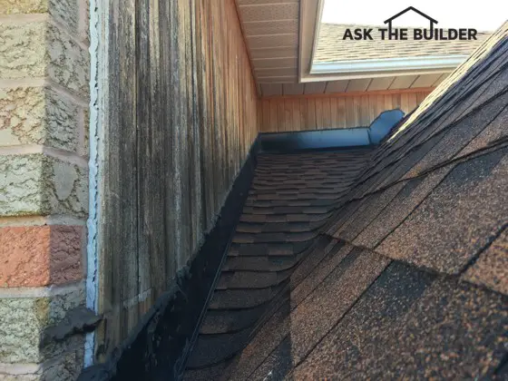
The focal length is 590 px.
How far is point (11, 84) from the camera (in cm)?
190.0
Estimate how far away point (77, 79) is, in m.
1.940
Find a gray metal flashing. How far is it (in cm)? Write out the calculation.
Location: (332, 136)
Edges: (261, 147), (403, 116)
Span in the image = √((403 − 261)² + (147 − 116)²) = 145 px
Real span ≈ 100.0 cm
Depth = focal length × real span ÷ span in the image = 590 × 100.0 ÷ 145 = 406.9 cm
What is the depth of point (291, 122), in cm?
489.8
